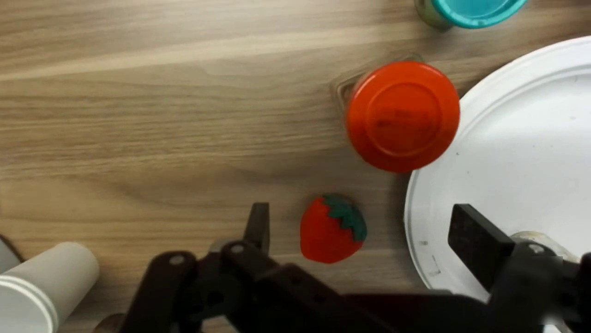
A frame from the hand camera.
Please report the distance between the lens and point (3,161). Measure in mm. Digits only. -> 266
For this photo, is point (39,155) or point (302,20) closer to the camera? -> point (302,20)
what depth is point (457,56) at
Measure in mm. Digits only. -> 224
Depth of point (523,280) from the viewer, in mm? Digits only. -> 93
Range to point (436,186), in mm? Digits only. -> 235
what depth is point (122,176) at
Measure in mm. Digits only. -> 263
